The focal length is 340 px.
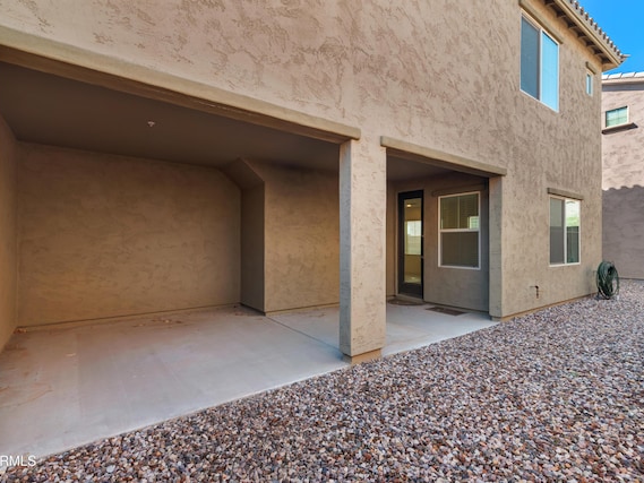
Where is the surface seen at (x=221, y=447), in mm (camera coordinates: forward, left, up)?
(2379, 718, -1465)

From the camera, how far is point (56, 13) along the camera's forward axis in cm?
232

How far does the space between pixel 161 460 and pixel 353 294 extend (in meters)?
2.36

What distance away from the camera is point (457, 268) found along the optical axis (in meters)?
7.02

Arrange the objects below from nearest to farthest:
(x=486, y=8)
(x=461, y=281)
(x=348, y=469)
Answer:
(x=348, y=469) → (x=486, y=8) → (x=461, y=281)

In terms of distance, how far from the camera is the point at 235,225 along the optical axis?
7.15m

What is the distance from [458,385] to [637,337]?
12.8 ft

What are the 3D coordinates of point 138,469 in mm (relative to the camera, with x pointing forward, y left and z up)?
(2135, 1176, -1465)

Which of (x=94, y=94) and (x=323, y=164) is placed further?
(x=323, y=164)

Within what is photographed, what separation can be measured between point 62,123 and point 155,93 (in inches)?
96.3

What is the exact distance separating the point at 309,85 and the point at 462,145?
2934mm

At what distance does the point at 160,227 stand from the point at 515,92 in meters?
7.22

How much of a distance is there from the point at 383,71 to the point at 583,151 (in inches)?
288

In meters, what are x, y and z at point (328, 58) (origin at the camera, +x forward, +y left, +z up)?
(3.72, -0.07, 2.02)

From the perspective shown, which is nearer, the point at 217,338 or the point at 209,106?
the point at 209,106

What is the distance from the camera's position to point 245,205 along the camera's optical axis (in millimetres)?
7045

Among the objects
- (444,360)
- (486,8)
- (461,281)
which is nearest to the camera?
(444,360)

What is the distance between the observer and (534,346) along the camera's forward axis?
15.6ft

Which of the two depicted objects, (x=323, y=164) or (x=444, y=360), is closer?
(x=444, y=360)

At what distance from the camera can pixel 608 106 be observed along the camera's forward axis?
537 inches

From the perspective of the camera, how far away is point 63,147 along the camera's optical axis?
5383mm

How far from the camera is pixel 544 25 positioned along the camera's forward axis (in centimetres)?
721

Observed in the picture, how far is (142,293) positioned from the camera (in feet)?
19.9
